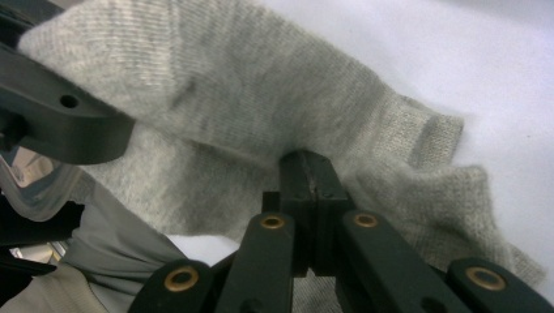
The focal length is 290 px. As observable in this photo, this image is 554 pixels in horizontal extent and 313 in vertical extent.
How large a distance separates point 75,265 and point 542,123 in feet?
1.17

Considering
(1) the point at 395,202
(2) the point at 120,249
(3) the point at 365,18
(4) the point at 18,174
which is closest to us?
(1) the point at 395,202

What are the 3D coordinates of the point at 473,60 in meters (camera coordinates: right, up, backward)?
(0.066, 0.032, -0.094)

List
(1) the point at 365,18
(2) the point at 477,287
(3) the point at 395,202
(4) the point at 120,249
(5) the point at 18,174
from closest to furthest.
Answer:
(2) the point at 477,287 → (3) the point at 395,202 → (1) the point at 365,18 → (5) the point at 18,174 → (4) the point at 120,249

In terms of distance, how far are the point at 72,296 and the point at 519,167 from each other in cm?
31.7

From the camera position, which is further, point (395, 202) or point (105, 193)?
point (105, 193)

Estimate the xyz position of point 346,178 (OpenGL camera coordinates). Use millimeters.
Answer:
(23, -7, -92)

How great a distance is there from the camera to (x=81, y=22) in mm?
63

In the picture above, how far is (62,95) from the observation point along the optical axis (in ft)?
0.19

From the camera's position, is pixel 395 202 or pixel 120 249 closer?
pixel 395 202

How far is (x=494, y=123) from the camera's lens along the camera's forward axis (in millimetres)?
91

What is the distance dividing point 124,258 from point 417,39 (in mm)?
277

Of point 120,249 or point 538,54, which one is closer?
point 538,54

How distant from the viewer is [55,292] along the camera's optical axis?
0.25 metres

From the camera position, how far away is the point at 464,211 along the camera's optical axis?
0.08 meters

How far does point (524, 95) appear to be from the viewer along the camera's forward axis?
0.288 feet

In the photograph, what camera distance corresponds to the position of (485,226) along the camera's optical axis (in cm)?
7.5

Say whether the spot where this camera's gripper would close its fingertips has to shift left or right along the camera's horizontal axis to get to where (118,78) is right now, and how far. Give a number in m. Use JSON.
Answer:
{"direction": "left", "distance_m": 0.047}

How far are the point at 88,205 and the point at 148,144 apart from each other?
257 millimetres

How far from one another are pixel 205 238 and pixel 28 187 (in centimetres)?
14.5

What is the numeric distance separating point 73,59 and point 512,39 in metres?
0.12

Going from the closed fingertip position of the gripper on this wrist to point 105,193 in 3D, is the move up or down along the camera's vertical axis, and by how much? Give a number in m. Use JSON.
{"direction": "down", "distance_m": 0.028}

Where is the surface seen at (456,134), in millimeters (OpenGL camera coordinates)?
(60, 7, -94)

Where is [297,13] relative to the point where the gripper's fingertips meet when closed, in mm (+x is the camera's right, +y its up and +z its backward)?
(0, 69, -11)

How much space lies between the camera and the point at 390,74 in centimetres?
10.4

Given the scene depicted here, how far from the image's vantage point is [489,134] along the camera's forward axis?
0.298 feet

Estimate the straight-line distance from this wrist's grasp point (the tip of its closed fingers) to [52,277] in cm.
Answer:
29.1
